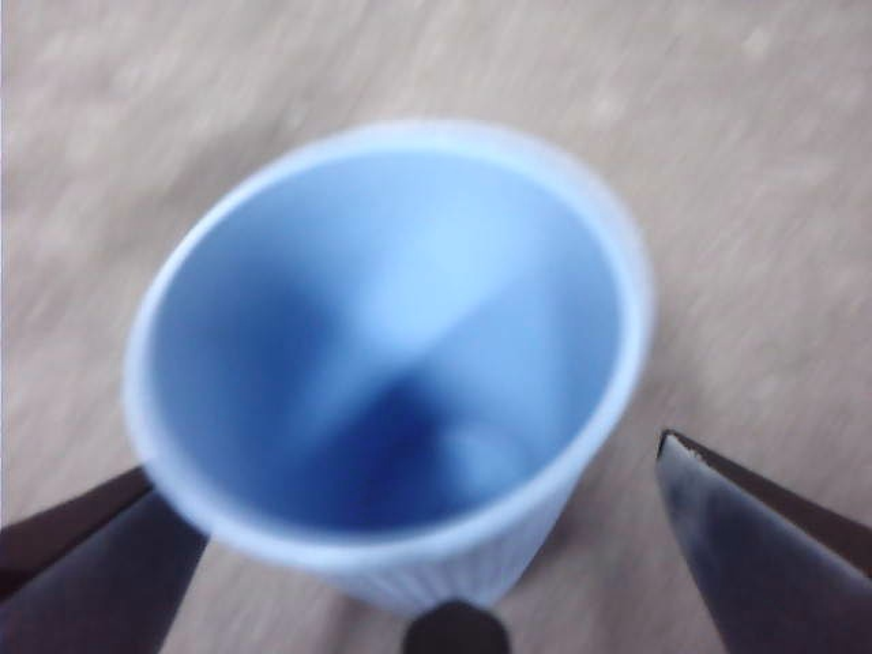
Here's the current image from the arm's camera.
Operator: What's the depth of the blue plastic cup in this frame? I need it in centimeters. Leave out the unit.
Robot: 15.8
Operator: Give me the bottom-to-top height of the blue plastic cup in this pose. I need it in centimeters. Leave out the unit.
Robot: 10.8
